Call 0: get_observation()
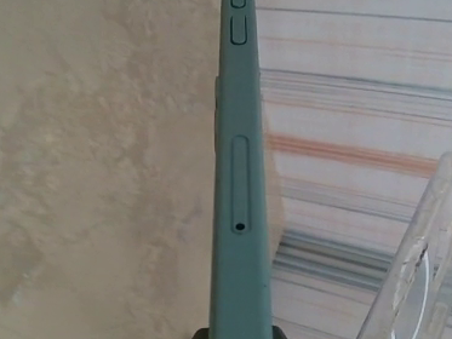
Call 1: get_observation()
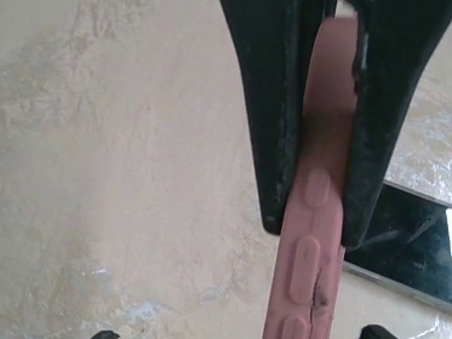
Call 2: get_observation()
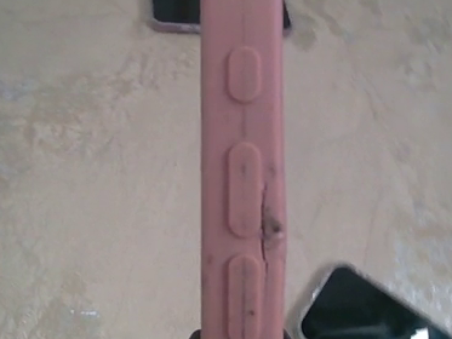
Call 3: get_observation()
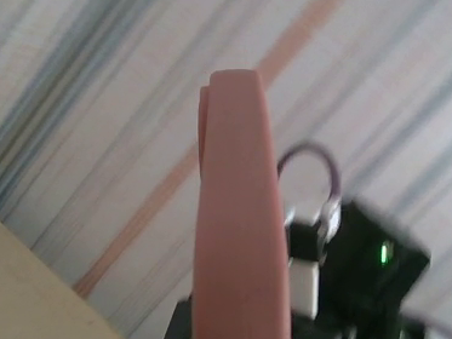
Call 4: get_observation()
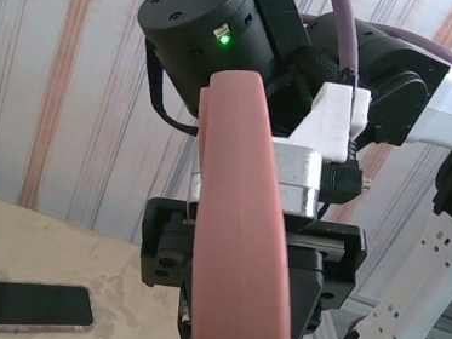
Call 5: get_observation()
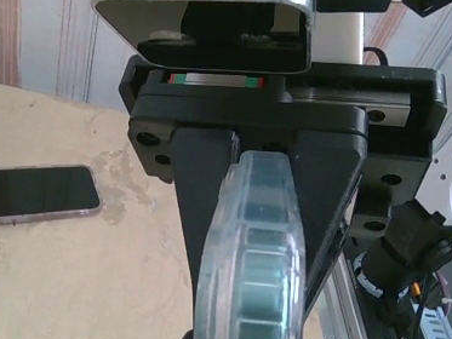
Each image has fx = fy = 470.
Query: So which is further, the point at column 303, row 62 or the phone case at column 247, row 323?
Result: The point at column 303, row 62.
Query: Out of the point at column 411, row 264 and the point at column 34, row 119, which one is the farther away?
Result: The point at column 34, row 119.
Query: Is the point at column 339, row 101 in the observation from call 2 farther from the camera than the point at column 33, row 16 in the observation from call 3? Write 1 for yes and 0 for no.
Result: 0
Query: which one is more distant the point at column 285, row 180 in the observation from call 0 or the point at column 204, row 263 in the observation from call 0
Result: The point at column 285, row 180 in the observation from call 0.
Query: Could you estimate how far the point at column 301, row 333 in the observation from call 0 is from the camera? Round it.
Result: 82cm.
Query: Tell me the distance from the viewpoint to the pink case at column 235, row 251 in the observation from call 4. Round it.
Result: 6cm.
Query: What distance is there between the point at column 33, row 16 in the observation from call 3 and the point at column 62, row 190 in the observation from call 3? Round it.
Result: 31cm.
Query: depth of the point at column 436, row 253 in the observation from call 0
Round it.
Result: 23cm.
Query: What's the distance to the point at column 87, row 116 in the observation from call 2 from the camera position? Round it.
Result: 41cm.
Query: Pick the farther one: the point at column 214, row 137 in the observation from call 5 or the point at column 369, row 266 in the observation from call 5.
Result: The point at column 369, row 266 in the observation from call 5.
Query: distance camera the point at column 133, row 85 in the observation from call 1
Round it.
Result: 40cm.
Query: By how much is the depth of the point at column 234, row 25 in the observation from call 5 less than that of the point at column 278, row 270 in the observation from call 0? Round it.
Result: 80cm.
